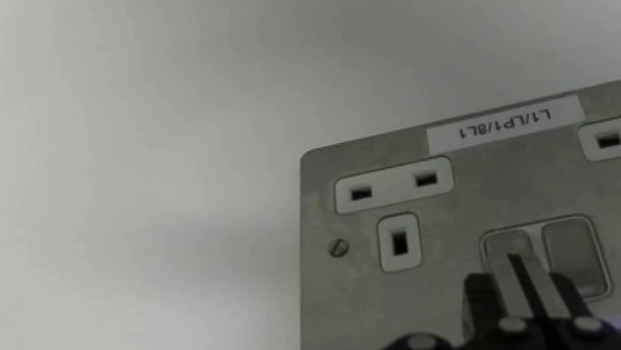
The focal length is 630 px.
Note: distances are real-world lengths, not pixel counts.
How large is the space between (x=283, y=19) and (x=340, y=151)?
0.274 feet

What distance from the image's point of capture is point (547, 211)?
0.180 m

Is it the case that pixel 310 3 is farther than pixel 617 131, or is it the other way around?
pixel 310 3

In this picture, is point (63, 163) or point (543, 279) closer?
point (543, 279)

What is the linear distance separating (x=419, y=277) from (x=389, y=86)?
8.2 cm

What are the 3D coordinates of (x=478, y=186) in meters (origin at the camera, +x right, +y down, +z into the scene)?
(0.053, 0.003, 0.194)

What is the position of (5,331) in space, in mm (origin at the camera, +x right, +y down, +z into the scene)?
(-102, 54, 227)

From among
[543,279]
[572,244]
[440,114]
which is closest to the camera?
[543,279]

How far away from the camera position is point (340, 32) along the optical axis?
0.262 metres

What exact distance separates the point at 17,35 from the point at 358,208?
225 millimetres

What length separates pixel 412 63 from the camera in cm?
23.8

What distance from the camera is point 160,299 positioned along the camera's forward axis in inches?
8.36

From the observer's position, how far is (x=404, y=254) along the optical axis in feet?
0.619

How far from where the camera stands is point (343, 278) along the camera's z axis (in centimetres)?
19.1

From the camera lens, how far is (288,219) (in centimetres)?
21.4

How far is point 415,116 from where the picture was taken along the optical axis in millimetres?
222

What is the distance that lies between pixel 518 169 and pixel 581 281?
0.142 feet
